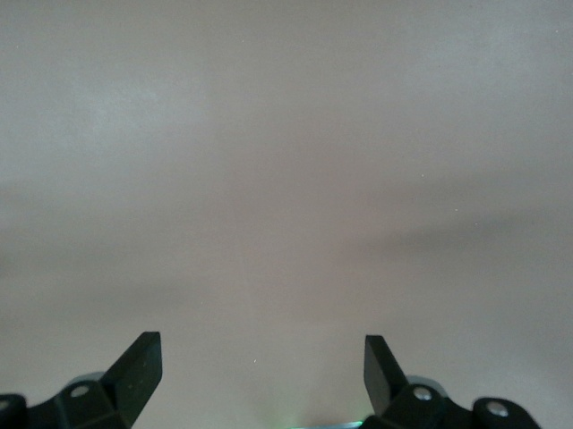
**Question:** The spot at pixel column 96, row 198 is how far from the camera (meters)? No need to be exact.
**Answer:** Roughly 0.55 meters.

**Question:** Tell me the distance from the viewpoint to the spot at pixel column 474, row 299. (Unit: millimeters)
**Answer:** Its depth is about 583 millimeters.

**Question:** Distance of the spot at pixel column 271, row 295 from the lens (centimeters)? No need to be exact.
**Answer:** Somewhere near 59 centimeters.

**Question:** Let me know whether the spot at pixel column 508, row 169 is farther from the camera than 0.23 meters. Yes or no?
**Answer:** yes

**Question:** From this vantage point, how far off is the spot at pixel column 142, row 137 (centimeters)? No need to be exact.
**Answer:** I'd estimate 53 centimeters.

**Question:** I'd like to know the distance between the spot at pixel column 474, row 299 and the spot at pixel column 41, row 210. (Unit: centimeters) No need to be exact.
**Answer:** About 73 centimeters.

